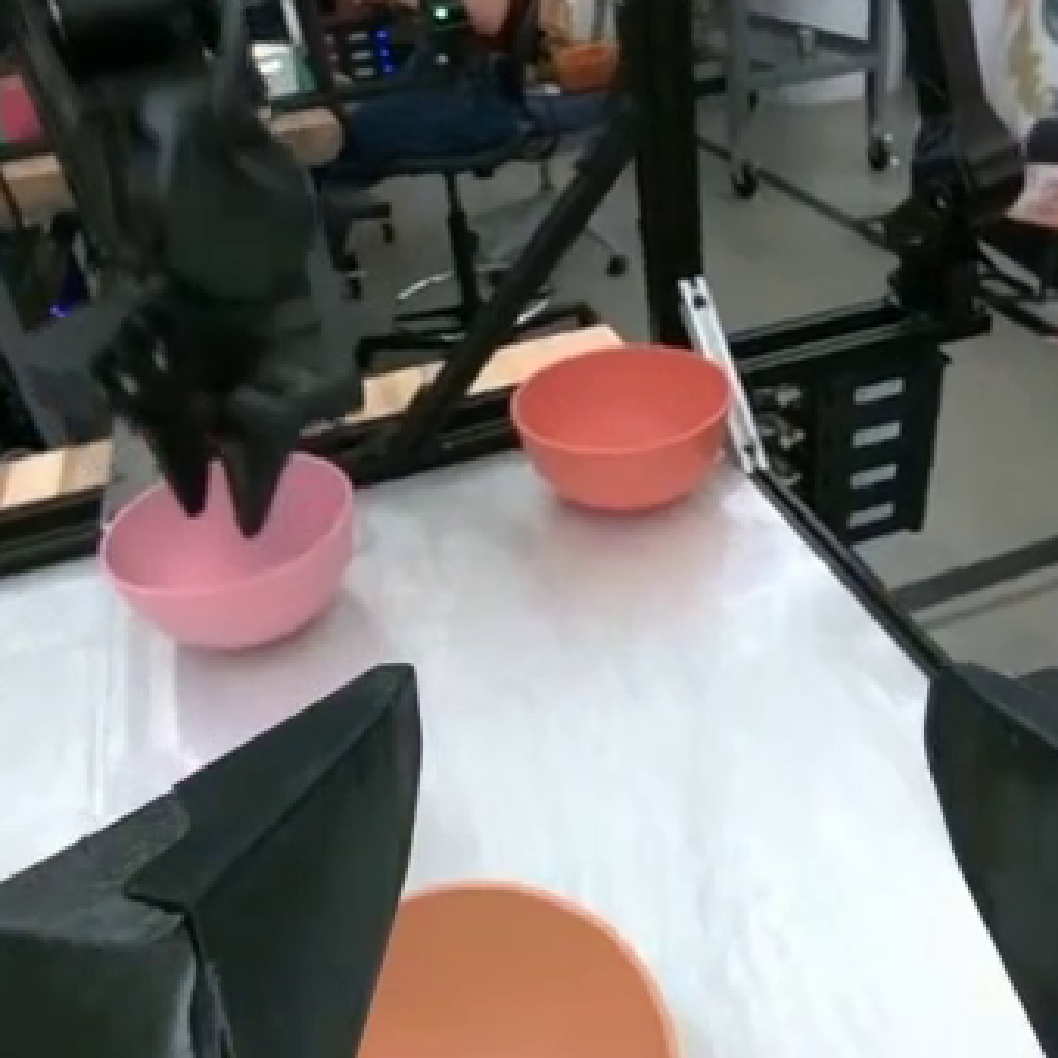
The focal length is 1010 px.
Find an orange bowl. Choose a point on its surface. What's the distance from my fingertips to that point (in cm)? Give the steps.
Where the fingertips would meet: at (671, 718), depth ≈ 11.0 cm
Orange bowl: at (620, 409), depth ≈ 78.9 cm
Forward = object depth - fingertip depth = 78.9 - 11.0 = 67.9 cm
Right of the fingertips ≈ 2.4 cm
Down from the fingertips ≈ -12.3 cm
Distance = √(forward² + right² + down²) = √(67.9² + 2.4² + (-12.3)²) = 69.0 cm
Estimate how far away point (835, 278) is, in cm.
345.2
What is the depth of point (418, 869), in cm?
49.2
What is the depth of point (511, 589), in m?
0.68
